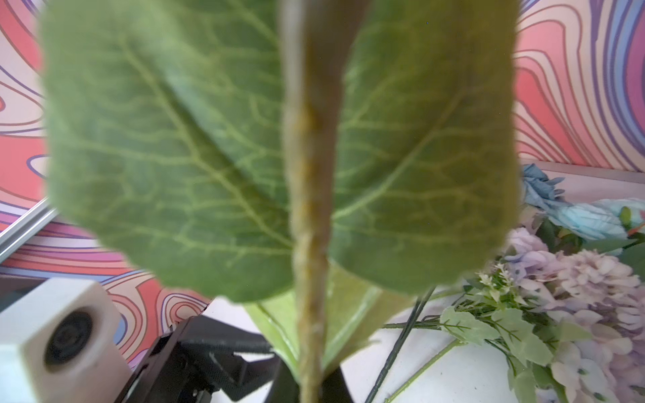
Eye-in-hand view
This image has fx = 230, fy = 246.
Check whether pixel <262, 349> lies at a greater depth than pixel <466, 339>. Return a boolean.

false

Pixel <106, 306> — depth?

4.4 inches

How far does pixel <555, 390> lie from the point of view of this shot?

7.5 inches

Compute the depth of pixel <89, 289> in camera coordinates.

4.0 inches

